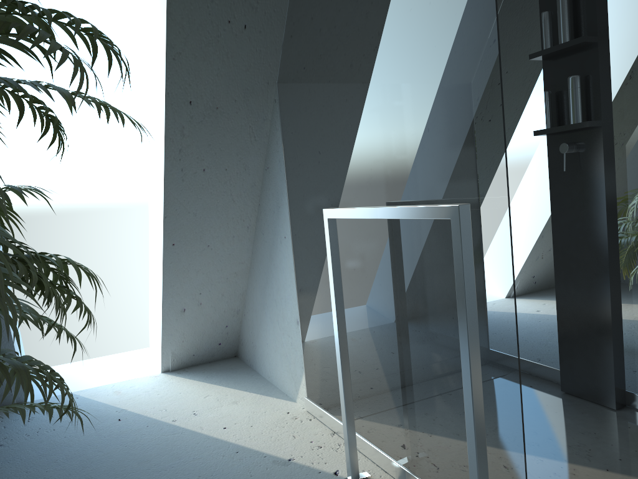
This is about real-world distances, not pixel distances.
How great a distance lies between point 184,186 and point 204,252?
40cm

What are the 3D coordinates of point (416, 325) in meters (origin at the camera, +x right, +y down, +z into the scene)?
(0.27, 0.24, 1.53)

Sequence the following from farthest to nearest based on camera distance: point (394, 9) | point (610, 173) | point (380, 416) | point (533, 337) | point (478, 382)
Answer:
1. point (533, 337)
2. point (610, 173)
3. point (380, 416)
4. point (394, 9)
5. point (478, 382)

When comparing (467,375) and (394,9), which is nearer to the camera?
(467,375)

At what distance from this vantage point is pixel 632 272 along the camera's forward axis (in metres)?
2.02

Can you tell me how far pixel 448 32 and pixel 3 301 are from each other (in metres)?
1.05

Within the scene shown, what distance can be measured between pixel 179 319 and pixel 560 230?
1.87m

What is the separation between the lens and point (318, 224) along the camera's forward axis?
2.03 meters

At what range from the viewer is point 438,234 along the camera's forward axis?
1393 millimetres

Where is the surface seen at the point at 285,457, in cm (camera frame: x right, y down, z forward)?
(-12, 77, 194)

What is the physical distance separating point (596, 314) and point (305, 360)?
1.15m

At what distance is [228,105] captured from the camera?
2203 mm

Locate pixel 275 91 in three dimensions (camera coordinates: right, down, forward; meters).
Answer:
(-0.18, -0.60, 2.24)

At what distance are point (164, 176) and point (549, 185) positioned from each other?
1.60m

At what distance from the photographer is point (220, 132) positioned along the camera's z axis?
2263mm

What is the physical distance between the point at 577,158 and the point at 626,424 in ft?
3.22

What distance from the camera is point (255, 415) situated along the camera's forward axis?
92.4 inches

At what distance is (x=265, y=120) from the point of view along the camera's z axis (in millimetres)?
2313

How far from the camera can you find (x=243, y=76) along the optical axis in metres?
2.15

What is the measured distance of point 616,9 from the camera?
1.95 m

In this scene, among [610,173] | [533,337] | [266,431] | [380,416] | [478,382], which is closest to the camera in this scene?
[478,382]

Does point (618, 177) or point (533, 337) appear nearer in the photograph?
point (618, 177)

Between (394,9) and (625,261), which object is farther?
(625,261)
